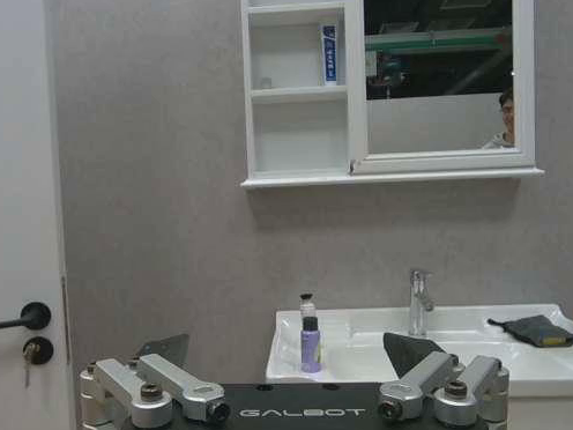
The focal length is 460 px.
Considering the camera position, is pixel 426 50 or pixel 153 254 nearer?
pixel 426 50

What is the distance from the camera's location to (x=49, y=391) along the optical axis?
796 millimetres

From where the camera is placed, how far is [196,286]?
53.61 inches

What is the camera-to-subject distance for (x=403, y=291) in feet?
4.426

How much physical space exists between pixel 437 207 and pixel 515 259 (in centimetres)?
27.4

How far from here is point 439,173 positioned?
1228mm

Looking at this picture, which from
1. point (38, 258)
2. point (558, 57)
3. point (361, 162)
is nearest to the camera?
point (38, 258)

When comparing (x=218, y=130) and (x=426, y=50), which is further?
(x=218, y=130)

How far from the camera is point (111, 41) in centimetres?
136.0

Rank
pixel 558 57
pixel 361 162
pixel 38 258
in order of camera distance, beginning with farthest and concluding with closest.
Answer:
1. pixel 558 57
2. pixel 361 162
3. pixel 38 258

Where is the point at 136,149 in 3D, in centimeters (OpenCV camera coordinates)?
(-45.0, -19.6, 136.2)

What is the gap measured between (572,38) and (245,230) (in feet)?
3.498

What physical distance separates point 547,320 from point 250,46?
44.11 inches

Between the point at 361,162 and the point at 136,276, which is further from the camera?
the point at 136,276

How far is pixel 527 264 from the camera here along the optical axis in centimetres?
134.2

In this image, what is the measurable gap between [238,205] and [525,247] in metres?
0.842

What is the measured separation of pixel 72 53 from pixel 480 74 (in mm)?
1172

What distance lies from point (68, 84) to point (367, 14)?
894 millimetres

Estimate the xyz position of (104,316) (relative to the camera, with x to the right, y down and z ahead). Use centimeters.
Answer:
(-56.4, 31.3, 136.9)

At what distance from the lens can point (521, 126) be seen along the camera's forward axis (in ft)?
4.018

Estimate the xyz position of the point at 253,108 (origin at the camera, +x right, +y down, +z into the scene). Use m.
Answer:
(-0.096, -0.309, 1.338)

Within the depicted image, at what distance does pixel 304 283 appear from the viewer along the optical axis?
4.443ft

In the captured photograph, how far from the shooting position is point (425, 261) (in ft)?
4.418
